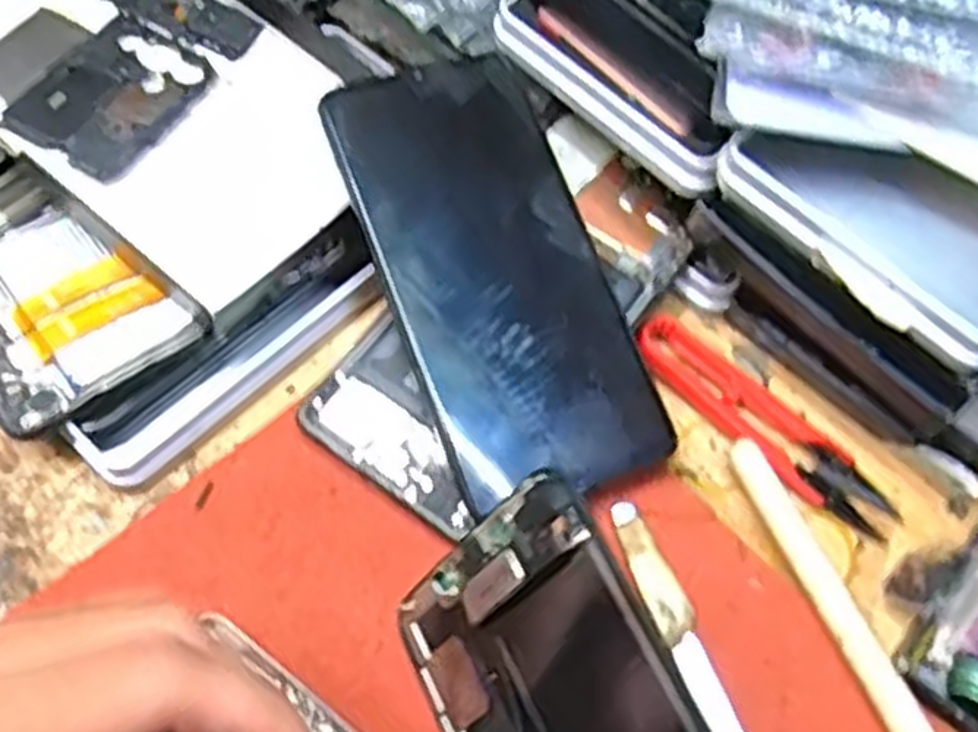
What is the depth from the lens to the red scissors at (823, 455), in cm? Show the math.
Opposite edges: (646, 321), (899, 520)
Physical span across the view ≈ 10.9 cm
Span in the image = sqrt((899 - 646)^2 + (520 - 321)^2) = 322 px
Focal length ≈ 1000 px
Distance = focal length * physical span / span in the image = 1000 * 10.9 / 322 = 33.9 cm
